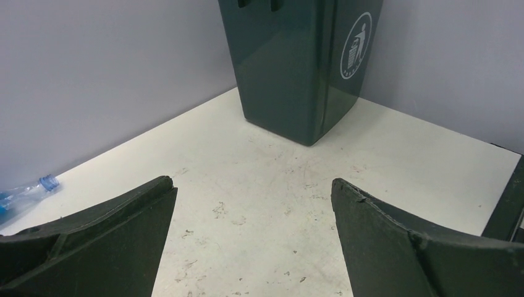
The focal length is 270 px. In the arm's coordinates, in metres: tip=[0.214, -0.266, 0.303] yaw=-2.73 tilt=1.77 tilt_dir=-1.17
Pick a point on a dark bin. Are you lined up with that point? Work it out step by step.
Dark bin: pixel (299, 40)
Going straight down, the gripper lands: below the image
Gap right in the image ≈ 0.066 m
Gap up in the image ≈ 0.362 m
Image right, in the arm's axes = (cos(yaw), sin(yaw)) = (cos(-2.73), sin(-2.73)) = (-0.916, -0.400)
Image up, in the arm's axes = (-sin(yaw), cos(yaw)) = (0.400, -0.916)
Move = gap right × image right + gap up × image up = 0.066 × (-0.916, -0.400) + 0.362 × (0.400, -0.916) = (0.084, -0.358) m
Target = tip + move = (0.214, -0.266) + (0.084, -0.358) = (0.298, -0.624) m
Distance to move = √(0.084² + (-0.358)²) = 0.368 m
Lined up (within 0.02 m)? 0.368 ≥ 0.02, so no
